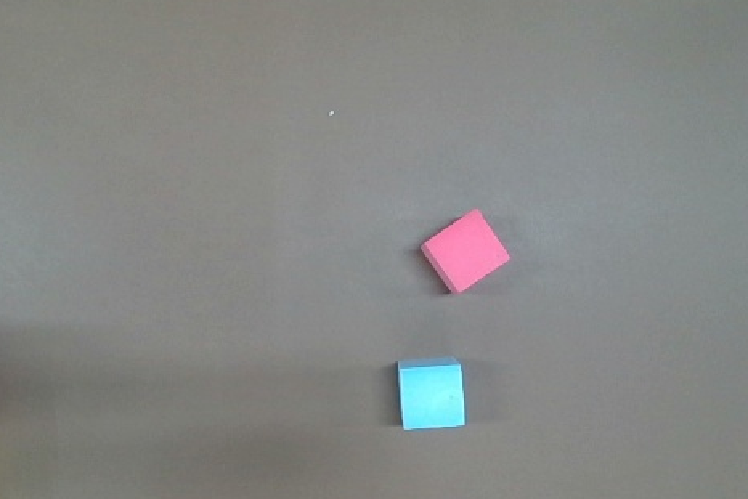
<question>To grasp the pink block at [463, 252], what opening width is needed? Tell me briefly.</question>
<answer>Probably around 6.4 cm.</answer>
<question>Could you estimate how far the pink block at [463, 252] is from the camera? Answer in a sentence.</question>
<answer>It's roughly 59.1 cm from the lens.</answer>
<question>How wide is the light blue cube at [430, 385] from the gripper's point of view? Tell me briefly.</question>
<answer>Best guess: 6.2 cm.</answer>
